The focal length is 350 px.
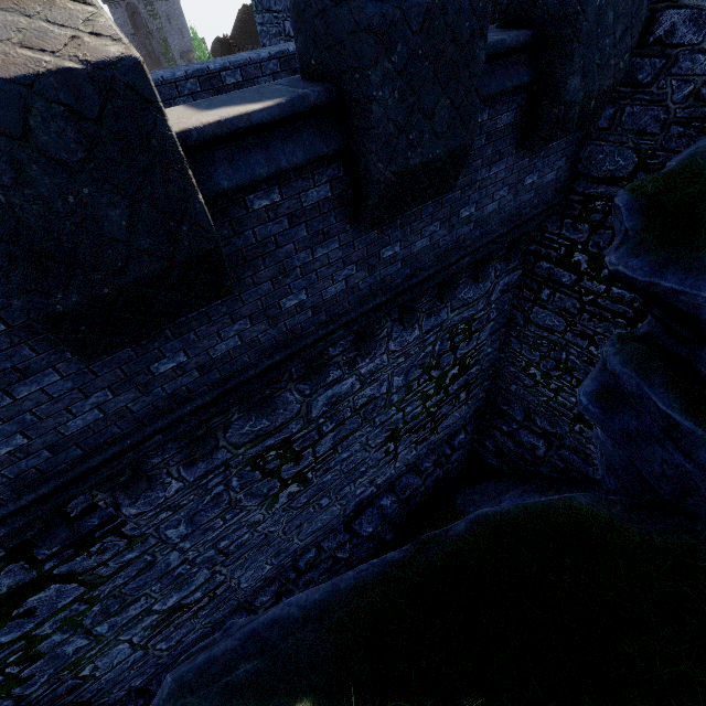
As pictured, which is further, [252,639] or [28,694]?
[28,694]

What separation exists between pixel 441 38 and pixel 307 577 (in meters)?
11.6

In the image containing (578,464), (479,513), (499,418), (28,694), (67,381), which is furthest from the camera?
(499,418)

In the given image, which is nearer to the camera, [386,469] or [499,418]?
[386,469]

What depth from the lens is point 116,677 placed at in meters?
7.50

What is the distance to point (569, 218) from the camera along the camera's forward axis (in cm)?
696

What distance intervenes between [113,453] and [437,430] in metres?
8.91

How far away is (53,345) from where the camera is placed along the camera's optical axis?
9.73ft

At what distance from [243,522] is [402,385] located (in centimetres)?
437

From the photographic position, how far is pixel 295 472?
7301 millimetres

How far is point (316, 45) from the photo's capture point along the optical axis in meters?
3.18

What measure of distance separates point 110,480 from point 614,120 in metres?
8.93

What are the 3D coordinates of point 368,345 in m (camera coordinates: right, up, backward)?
(0.28, 0.12, -6.13)

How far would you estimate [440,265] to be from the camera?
18.0 feet

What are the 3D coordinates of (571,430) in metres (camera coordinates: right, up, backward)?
(6.01, -2.14, -9.70)

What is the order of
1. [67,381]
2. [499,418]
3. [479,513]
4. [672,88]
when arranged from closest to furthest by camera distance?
[67,381], [479,513], [672,88], [499,418]

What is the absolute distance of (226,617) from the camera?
9125 mm

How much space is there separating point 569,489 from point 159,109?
39.6 feet

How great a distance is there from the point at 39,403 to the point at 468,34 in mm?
5007

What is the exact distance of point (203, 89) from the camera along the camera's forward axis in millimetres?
5828

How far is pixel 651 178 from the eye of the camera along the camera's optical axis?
4.32m

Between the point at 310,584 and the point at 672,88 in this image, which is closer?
the point at 672,88

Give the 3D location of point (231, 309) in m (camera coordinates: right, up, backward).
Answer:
(-1.31, 0.47, -3.78)
